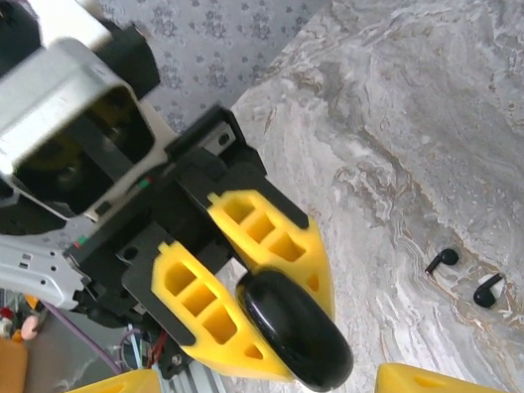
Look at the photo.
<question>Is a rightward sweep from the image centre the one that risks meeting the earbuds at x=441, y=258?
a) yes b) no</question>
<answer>a) yes</answer>
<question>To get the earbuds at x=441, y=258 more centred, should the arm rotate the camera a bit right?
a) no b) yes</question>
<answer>b) yes</answer>
